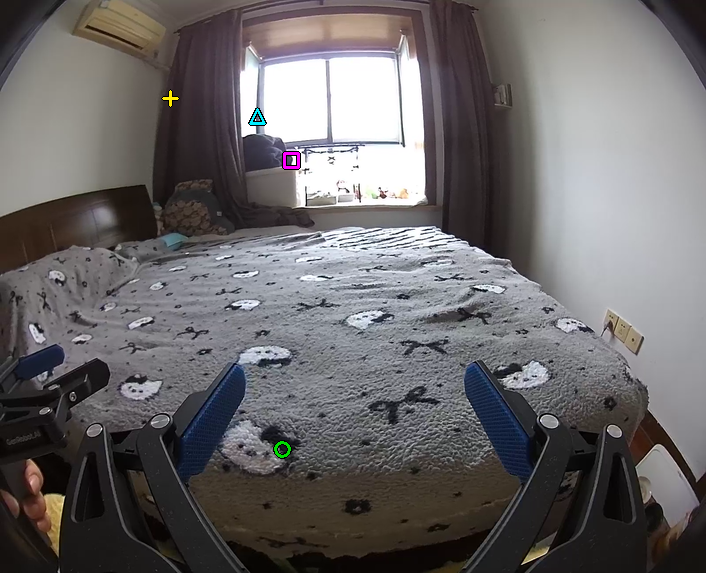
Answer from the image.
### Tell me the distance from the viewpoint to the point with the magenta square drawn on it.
1.99m

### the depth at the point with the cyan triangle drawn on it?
2.18m

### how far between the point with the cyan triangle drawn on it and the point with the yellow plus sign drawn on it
0.97m

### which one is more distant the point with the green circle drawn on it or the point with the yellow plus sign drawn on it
the point with the yellow plus sign drawn on it

